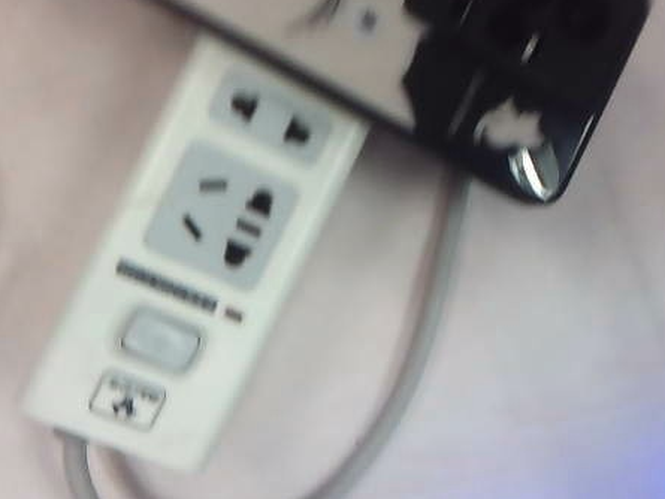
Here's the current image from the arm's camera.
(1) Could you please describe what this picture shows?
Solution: A blurry view of a white power strip with grey socket panels, a switch and a grey cable lies on a pale surface, partly covered by a glossy black and beige object at the top.
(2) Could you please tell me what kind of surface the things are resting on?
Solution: They are on a plain, pale pinkish-white surface.
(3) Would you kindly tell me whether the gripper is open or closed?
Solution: It can't be clearly told from this view.
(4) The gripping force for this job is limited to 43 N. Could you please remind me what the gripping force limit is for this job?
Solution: 43 N
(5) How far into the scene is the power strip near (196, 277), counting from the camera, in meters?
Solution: 0.197
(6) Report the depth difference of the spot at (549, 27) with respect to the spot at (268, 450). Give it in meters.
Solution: -0.037
